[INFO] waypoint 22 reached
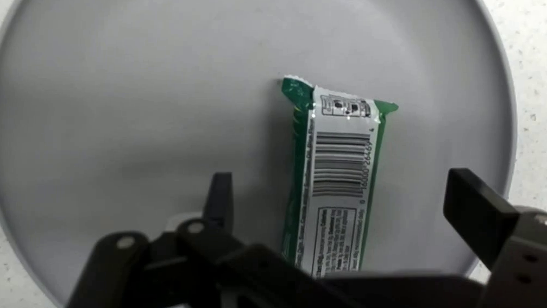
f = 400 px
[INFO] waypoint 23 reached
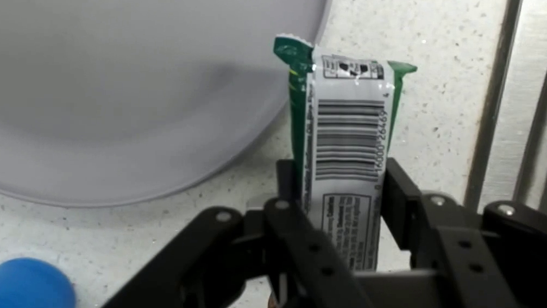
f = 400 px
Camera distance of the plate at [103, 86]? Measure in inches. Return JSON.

{"result_in": 8.4}

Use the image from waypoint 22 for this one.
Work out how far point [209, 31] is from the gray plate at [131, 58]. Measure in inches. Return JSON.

{"result_in": 1.6}

